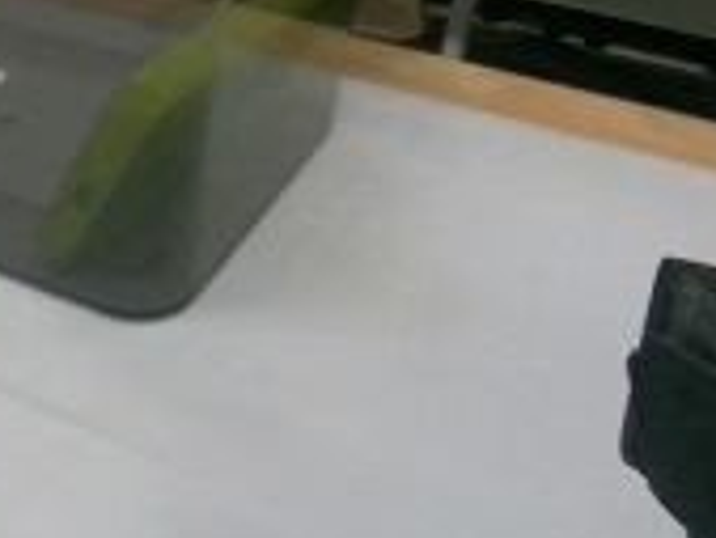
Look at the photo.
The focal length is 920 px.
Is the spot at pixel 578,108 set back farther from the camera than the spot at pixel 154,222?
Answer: yep
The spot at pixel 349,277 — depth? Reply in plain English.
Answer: The distance from the camera to the spot at pixel 349,277 comes out to 0.306 m.
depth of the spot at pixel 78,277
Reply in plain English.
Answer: Relative to the camera, the spot at pixel 78,277 sits at a depth of 0.263 m.
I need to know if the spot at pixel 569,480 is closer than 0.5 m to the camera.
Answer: yep
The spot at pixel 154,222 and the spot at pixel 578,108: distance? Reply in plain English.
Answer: Between the spot at pixel 154,222 and the spot at pixel 578,108, the distance is 0.295 m.
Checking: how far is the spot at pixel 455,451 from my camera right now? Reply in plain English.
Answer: The scene depth at the spot at pixel 455,451 is 0.253 m.
